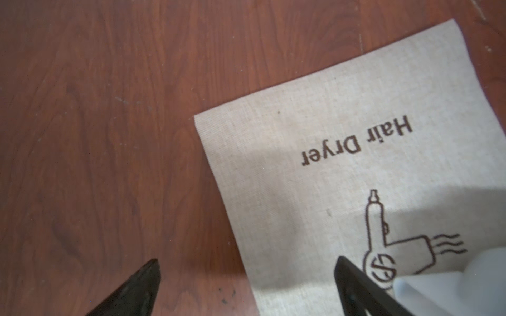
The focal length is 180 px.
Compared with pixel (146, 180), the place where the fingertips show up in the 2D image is lower.
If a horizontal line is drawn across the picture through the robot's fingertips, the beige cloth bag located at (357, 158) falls above it.
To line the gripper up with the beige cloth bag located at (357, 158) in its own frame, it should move 82 mm right and 29 mm up.
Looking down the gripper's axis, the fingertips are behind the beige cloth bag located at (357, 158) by 59 mm.
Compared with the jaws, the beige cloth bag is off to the right.
